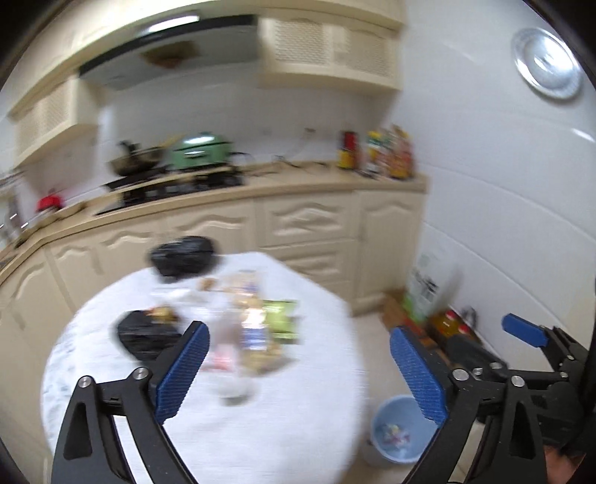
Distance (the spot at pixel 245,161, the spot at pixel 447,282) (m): 1.335
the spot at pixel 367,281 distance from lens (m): 1.137
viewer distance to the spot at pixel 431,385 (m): 0.070
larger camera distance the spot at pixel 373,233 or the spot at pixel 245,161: spot at pixel 245,161
